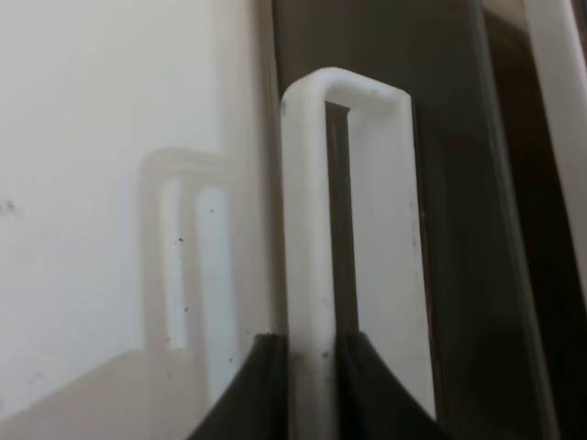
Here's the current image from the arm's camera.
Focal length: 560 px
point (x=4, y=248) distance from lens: 4.9in
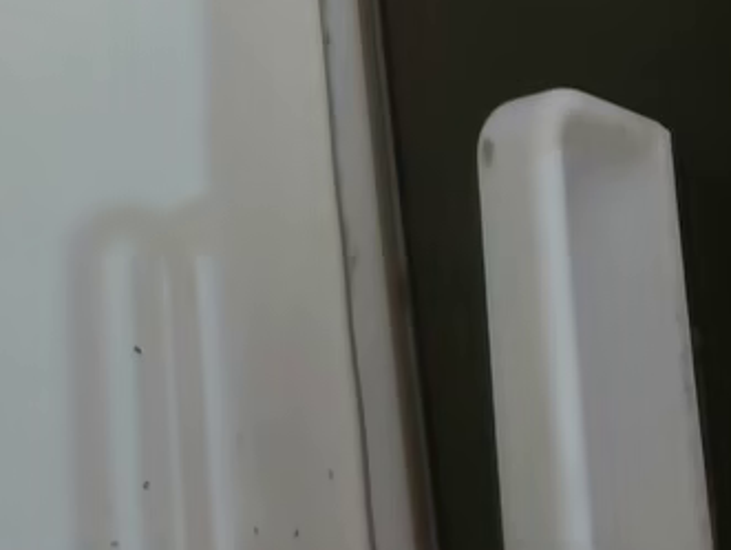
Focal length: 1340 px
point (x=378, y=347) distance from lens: 9.0in
